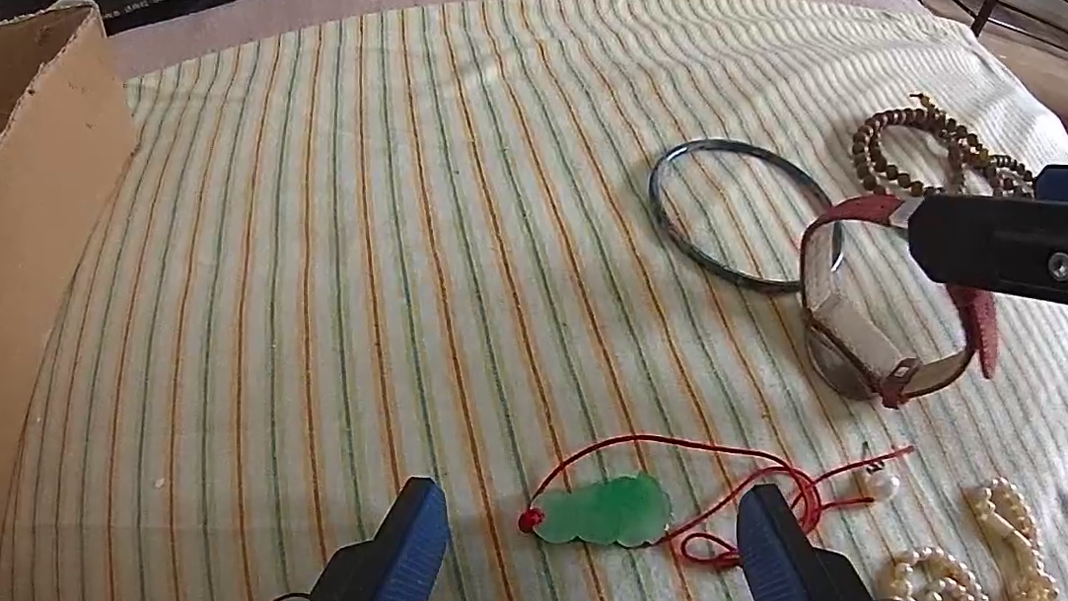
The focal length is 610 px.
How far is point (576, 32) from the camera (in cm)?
25.2
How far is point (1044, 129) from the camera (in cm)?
30.0
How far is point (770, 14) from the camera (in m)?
0.30
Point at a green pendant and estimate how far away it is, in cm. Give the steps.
Position in the image: (605, 513)
Edges: (595, 481), (605, 547)
Size in the image = sqrt((605 - 595)^2 + (547 - 481)^2) = 67 px
Physical size: about 1.5 cm
Depth = focal length * physical size / size in the image = 610 * 1.5 / 67 = 13.7 cm
